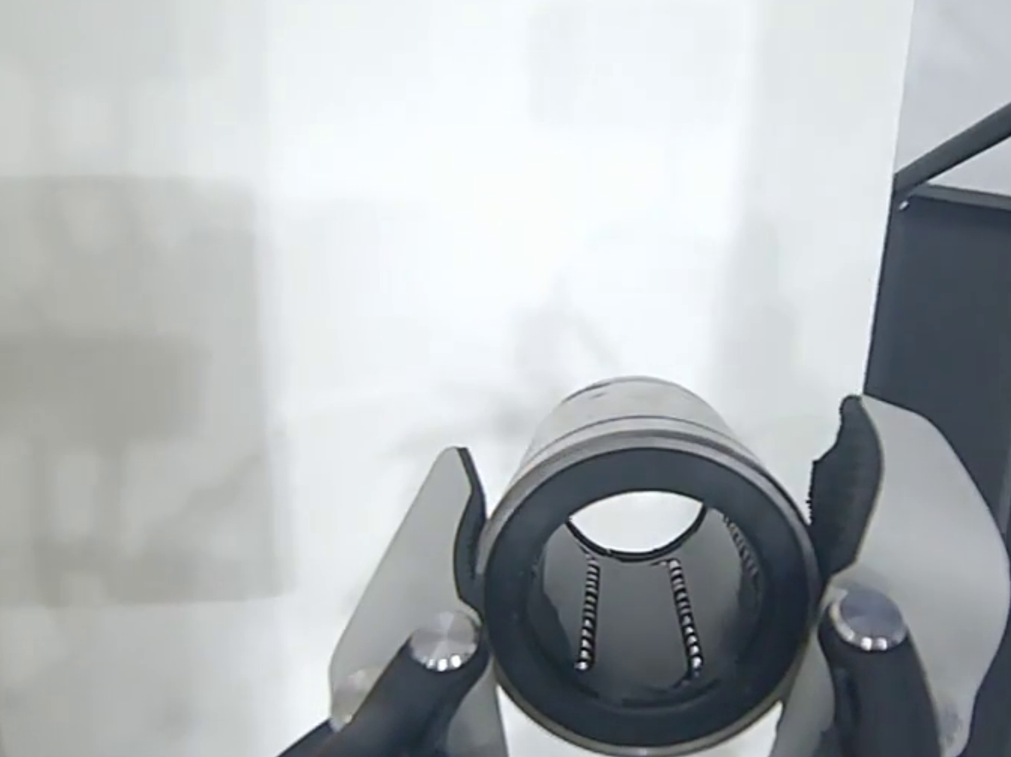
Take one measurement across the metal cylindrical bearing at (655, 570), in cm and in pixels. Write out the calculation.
True size ≈ 5.0 cm
Edges: (563, 738), (731, 434)
Size in the image = √((731 − 563)² + (738 − 434)²) = 347 px
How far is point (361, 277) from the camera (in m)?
0.254
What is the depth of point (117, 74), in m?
0.238
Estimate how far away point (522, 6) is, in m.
0.242
